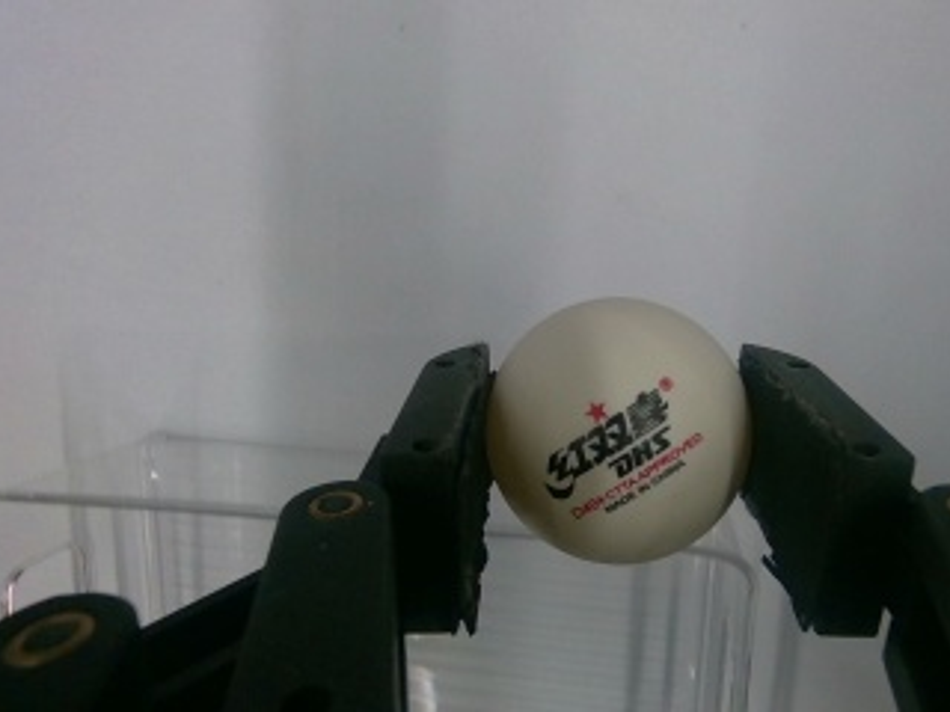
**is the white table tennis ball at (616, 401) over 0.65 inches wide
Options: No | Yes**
Yes

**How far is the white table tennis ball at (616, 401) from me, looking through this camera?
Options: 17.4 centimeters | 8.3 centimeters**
8.3 centimeters

